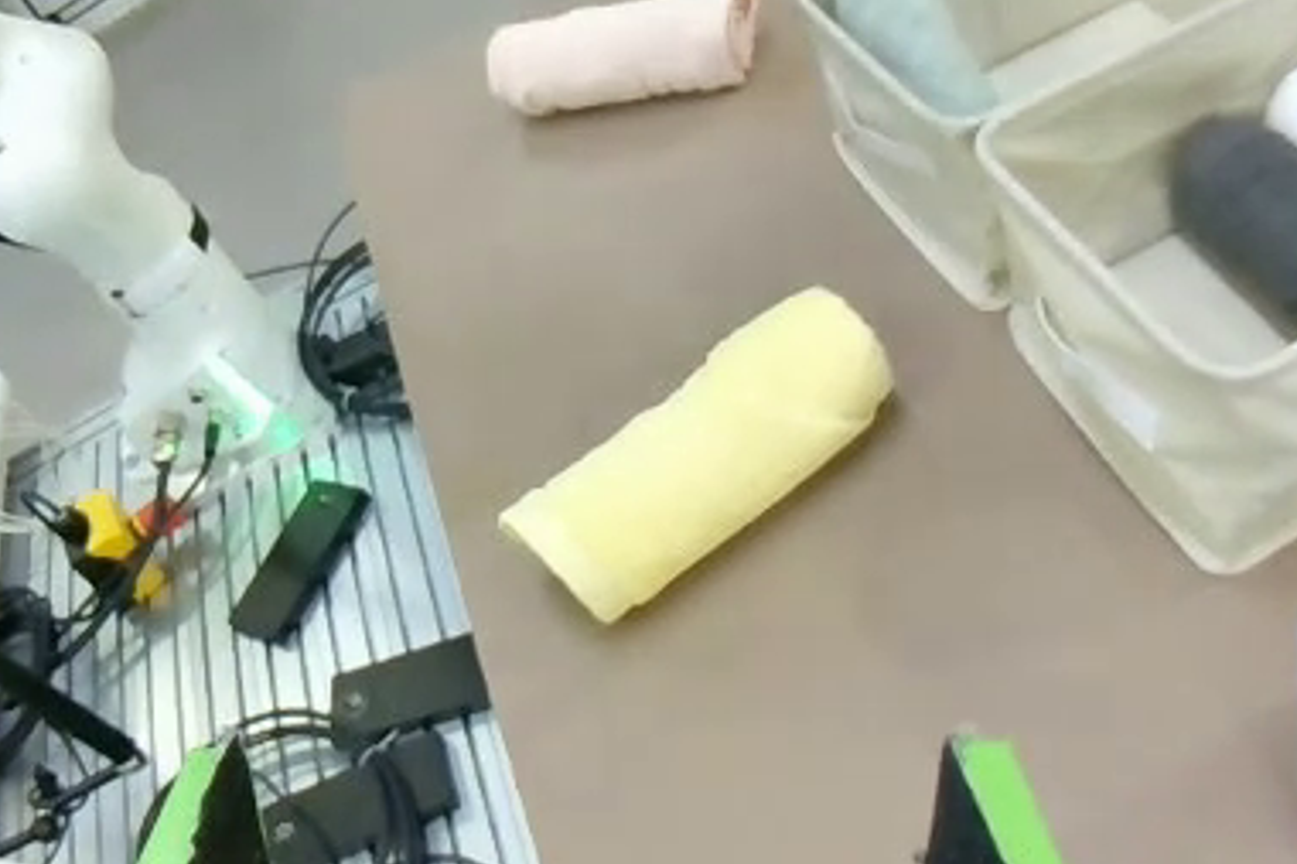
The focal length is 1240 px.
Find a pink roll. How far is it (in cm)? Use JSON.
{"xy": [687, 39], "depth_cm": 92.1}
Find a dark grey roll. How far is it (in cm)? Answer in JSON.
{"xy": [1264, 216], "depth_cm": 57.7}
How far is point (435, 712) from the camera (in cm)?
85.2
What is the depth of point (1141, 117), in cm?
62.6
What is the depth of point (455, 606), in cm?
92.3
